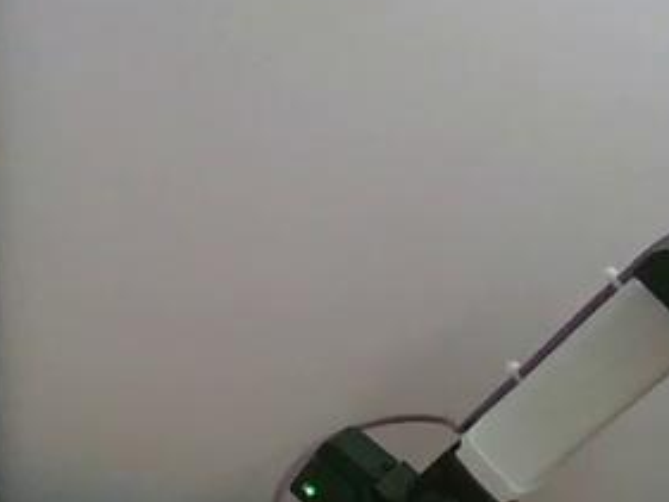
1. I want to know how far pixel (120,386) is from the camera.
94.0 centimetres.
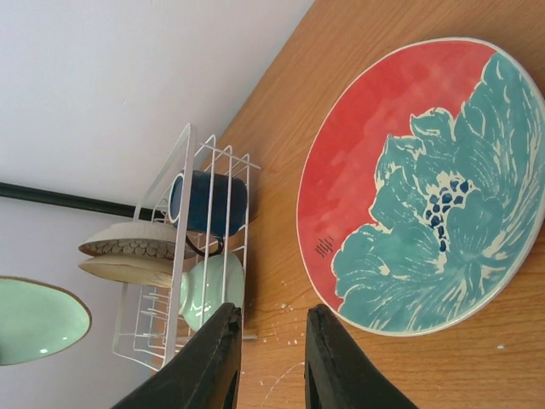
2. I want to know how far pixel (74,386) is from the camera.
79.3 centimetres.
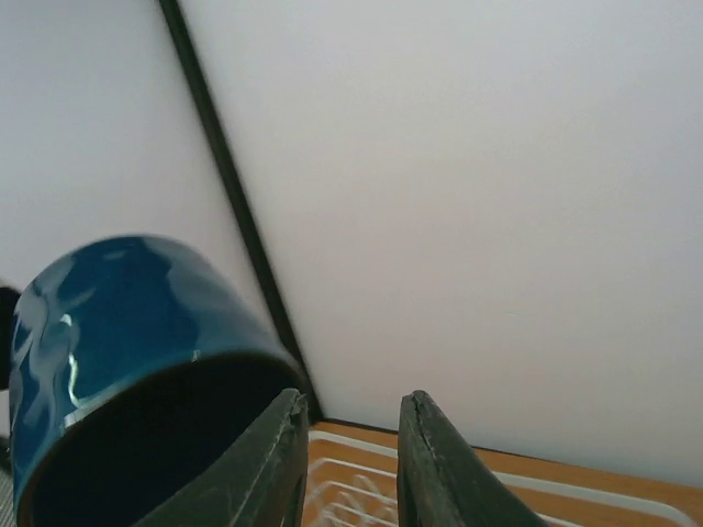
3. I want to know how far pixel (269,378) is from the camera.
14.4 centimetres.
